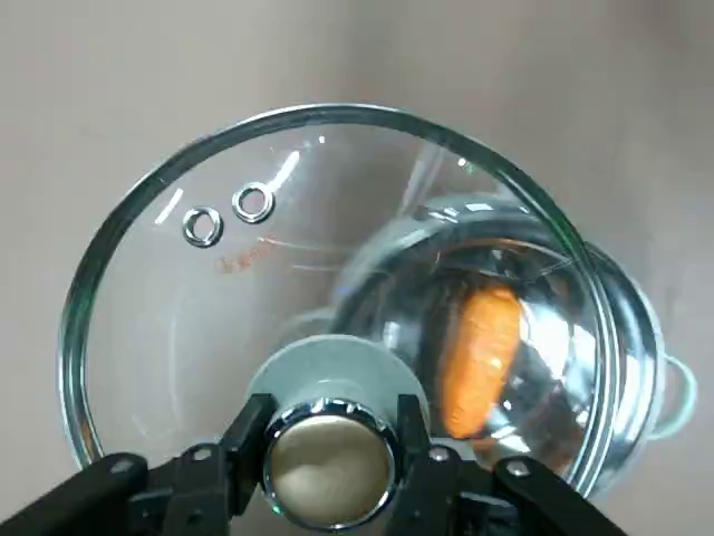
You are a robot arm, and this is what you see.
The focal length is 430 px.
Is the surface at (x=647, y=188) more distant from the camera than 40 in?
No.
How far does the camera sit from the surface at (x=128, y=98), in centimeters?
About 40 cm.
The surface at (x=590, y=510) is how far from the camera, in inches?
About 3 in.
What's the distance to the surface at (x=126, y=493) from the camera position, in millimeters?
About 95 mm.
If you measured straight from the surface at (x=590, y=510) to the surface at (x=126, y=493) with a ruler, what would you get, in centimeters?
About 10 cm.
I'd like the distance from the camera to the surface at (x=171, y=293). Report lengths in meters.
About 0.22 m.
